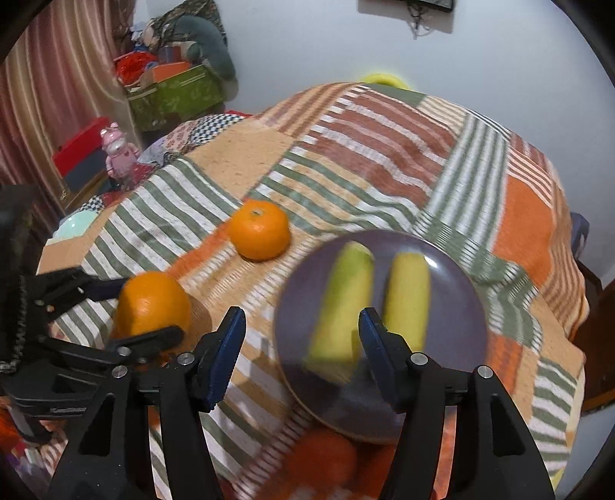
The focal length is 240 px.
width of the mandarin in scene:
65 millimeters
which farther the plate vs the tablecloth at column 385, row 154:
The tablecloth
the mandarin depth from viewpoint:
226 millimeters
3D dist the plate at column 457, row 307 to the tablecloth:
214 millimeters
